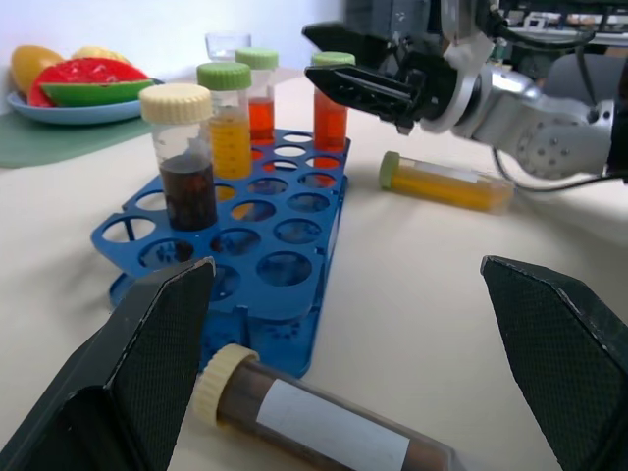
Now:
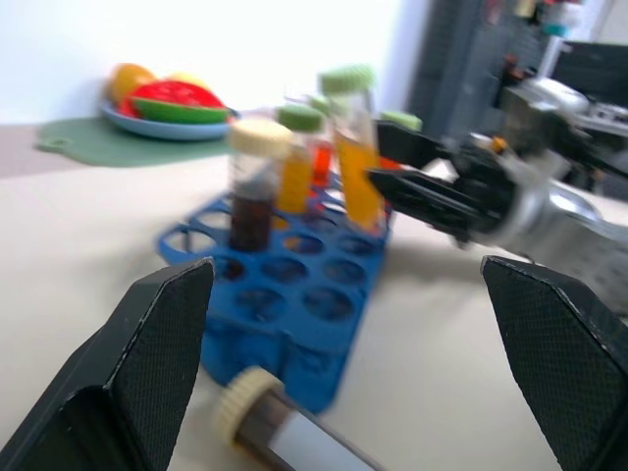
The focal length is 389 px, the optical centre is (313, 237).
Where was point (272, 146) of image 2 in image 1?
[194, 111]
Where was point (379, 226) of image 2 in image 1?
[332, 177]
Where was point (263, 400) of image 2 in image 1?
[238, 375]
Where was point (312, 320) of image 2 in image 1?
[273, 287]
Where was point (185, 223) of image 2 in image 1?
[122, 211]
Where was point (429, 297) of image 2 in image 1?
[391, 238]
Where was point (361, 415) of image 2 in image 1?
[341, 368]
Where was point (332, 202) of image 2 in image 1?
[279, 160]
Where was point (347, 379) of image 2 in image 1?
[322, 336]
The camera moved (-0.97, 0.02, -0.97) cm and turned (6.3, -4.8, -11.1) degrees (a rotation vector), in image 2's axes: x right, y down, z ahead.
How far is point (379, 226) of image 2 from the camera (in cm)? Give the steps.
In image 1: (332, 177)
Lens distortion: small
Corrected for the turn = (332, 177) rotated by (-6.3, 4.8, 11.1) degrees = (371, 228)
Disparity in x = 371 − 379 = -8 px, too small to triangulate
Depth by eye ≈ 29.1 cm
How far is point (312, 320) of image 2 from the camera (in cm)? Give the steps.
In image 1: (273, 287)
Lens distortion: small
Corrected for the turn = (273, 287) rotated by (-6.3, 4.8, 11.1) degrees = (292, 325)
Disparity in x = 292 − 312 = -20 px
Pixels from centre = 292 − 313 = -21 px
Depth = (focal length × move right − pixels from centre × move ahead) ÷ disparity = (389 × (-0.97) − (-21) × (-0.97)) ÷ (-20) = (-377.33 − 20.37) ÷ (-20) = -397.7 ÷ (-20) = 19.9 cm
